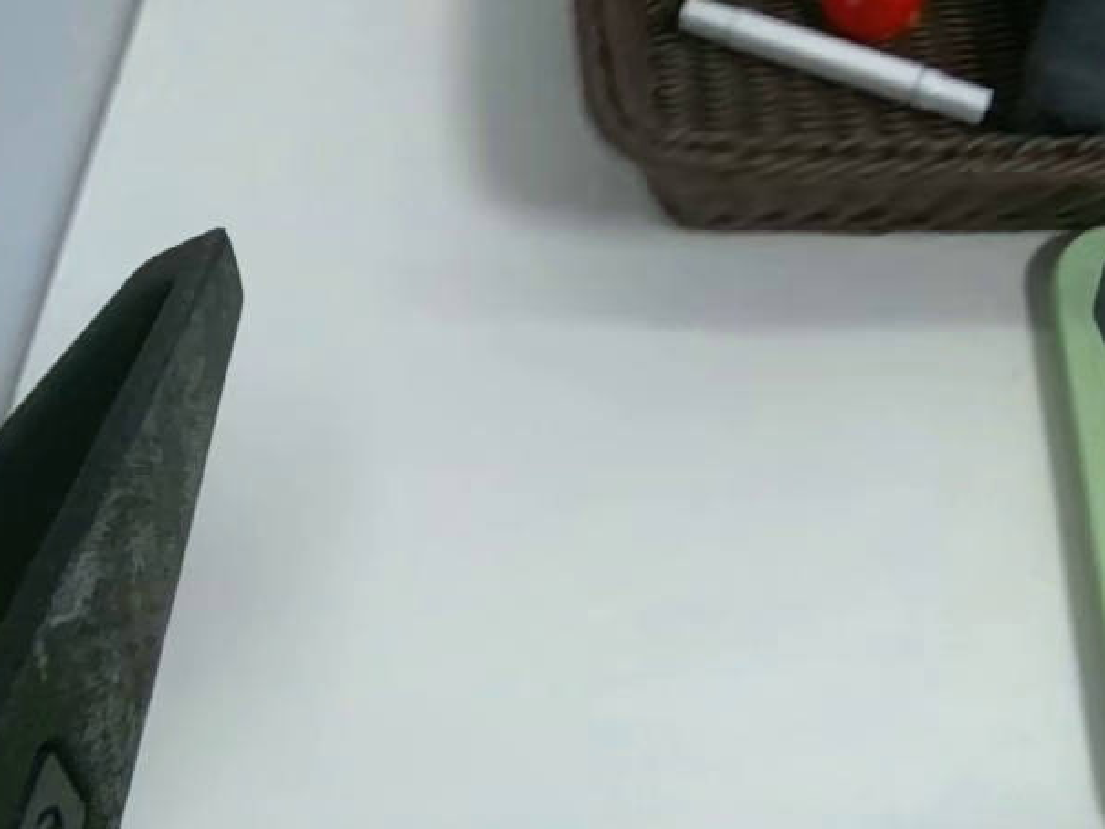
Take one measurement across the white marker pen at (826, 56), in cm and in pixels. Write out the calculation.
Physical size ≈ 14.5 cm
Edges: (682, 10), (987, 108)
Size in the image = √((987 − 682)² + (108 − 10)²) = 320 px
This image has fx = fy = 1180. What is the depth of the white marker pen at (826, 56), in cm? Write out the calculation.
Distance from the camera = focal length × physical size / size in the image = 1180 × 14.5 / 320 = 53.5 cm
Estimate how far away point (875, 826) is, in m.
0.40
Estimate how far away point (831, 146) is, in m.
0.42
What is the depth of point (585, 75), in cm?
43.4
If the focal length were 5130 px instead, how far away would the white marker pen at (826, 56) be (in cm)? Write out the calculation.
Distance from the camera = focal length × physical size / size in the image = 5130 × 14.5 / 320 = 232.5 cm
